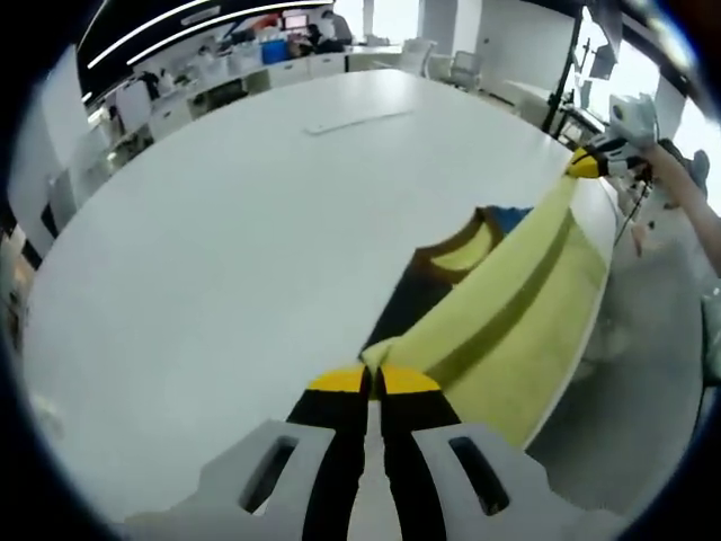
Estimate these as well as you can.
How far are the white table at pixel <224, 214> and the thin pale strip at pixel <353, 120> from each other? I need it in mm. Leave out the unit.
357
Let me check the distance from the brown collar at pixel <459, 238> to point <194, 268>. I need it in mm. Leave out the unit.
328
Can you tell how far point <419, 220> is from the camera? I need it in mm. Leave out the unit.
288
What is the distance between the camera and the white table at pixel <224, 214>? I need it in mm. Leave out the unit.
292
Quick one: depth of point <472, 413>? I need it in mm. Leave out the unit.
149
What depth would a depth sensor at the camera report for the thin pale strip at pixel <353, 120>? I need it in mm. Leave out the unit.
472
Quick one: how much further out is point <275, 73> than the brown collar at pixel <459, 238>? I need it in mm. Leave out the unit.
1237
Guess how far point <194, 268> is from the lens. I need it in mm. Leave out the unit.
239
